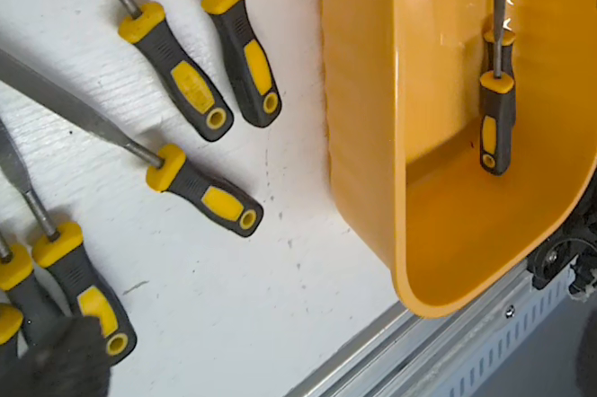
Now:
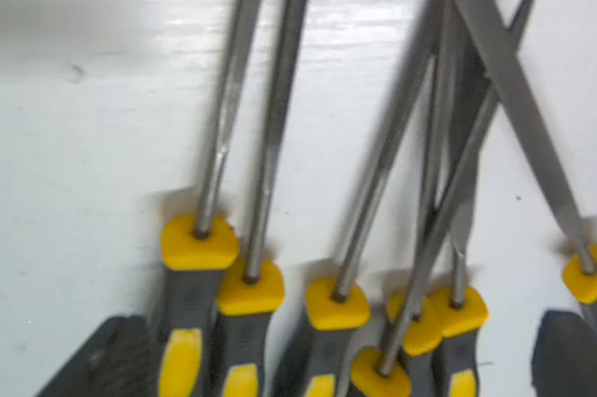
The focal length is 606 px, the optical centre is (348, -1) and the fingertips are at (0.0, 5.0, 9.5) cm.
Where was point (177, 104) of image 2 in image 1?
out of view
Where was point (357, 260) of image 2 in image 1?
out of view
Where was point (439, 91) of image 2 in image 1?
out of view
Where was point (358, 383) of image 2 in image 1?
out of view
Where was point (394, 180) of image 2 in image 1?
out of view
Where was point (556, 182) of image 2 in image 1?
[75, 108]
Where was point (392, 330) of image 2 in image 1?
out of view
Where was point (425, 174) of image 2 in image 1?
out of view
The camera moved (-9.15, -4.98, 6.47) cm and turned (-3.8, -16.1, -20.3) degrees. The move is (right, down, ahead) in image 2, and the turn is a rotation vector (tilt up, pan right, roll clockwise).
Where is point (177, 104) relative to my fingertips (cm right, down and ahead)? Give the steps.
In image 1: out of view, so can't triangulate
Depth ≈ 12.8 cm
Right of the camera = (x - centre x) · depth / focal length = (177 - 348) · 12.8 / 606 = -3.6 cm
Down from the camera = (y - centre y) · depth / focal length = (104 - (-1)) · 12.8 / 606 = 2.2 cm
Offset = (right, down, depth) - fingertips = (-3.6, 2.2, 12.8) - (0.0, 5.0, 9.5) = (-3.6, -2.8, 3.3) cm
Is that point where the fingertips would close? no
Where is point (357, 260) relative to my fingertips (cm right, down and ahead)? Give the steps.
In image 1: out of view, so can't triangulate
Depth ≈ 15.7 cm
Right of the camera ≈ 0.2 cm
Down from the camera ≈ 6.3 cm
Offset = (right, down, depth) - fingertips = (0.2, 6.3, 15.7) - (0.0, 5.0, 9.5) = (0.2, 1.3, 6.2) cm
Is that point where the fingertips would close? no
